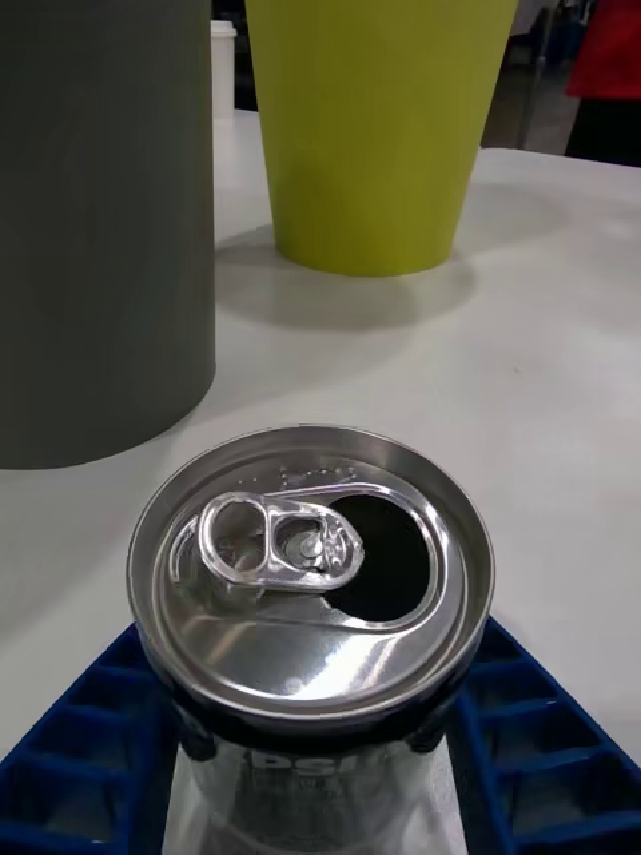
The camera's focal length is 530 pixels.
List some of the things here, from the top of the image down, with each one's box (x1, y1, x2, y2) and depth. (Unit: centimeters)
dark gray cylinder: [0, 0, 215, 468], 19.2 cm
yellow-green cup: [246, 0, 515, 275], 33.6 cm
white paper cup: [211, 20, 236, 120], 93.8 cm

